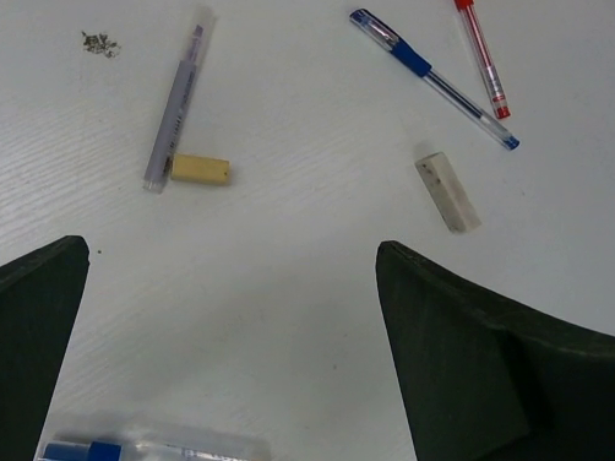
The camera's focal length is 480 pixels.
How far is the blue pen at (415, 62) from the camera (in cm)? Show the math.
Physical size: about 14.7 cm
Opposite edges: (355, 11), (514, 147)
Size in the image = sqrt((514 - 355)^2 + (147 - 11)^2) = 209 px
Depth = focal length * physical size / size in the image = 480 * 14.7 / 209 = 33.8 cm
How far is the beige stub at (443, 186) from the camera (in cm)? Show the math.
Physical size: about 5.4 cm
Opposite edges: (428, 157), (468, 231)
Size in the image = sqrt((468 - 428)^2 + (231 - 157)^2) = 84 px
Depth = focal length * physical size / size in the image = 480 * 5.4 / 84 = 30.9 cm
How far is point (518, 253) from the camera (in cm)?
33.1
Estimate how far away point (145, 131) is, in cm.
28.8
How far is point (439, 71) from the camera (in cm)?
33.3
